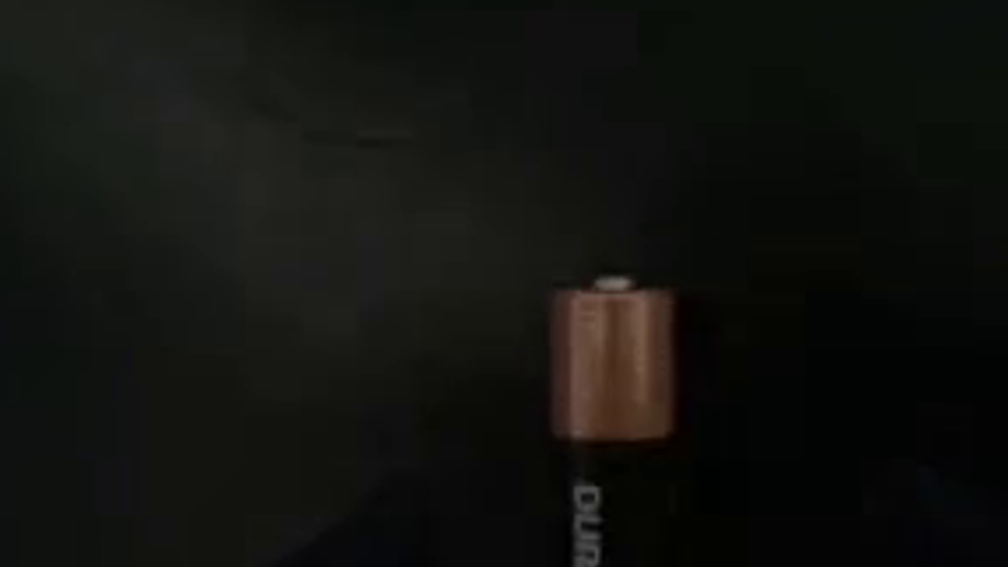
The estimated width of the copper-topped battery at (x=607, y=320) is 0.014 meters.
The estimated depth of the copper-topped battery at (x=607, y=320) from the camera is 0.129 meters.
